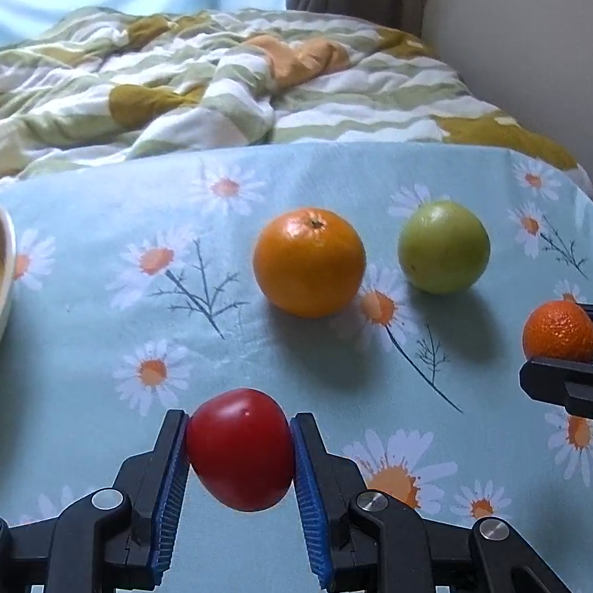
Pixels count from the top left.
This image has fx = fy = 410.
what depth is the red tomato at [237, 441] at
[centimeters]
Close to 10.3 centimeters.
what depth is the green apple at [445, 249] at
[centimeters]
Close to 19.8 centimeters.
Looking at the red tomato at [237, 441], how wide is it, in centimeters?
Looks like 2.8 centimeters.
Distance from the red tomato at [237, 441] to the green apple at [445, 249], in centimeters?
Estimated: 16.1 centimeters.
